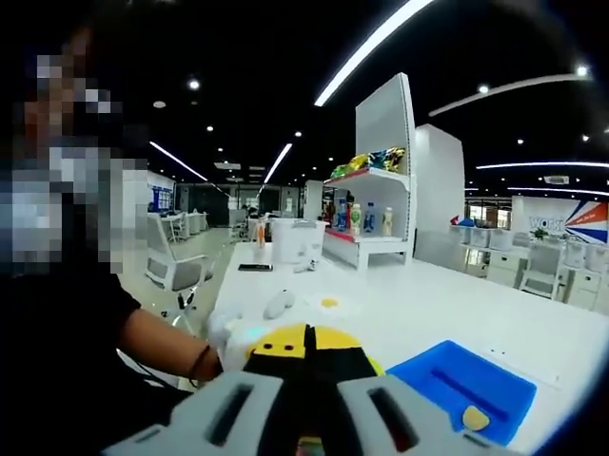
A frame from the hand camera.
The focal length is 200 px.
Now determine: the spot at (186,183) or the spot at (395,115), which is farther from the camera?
The spot at (186,183).
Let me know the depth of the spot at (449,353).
25.0 centimeters.
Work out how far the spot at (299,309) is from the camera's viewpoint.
56.7 centimeters.
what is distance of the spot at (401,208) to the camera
114.7 centimeters.
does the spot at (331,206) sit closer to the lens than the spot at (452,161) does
Yes.
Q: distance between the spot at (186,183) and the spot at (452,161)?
753.8 centimeters.
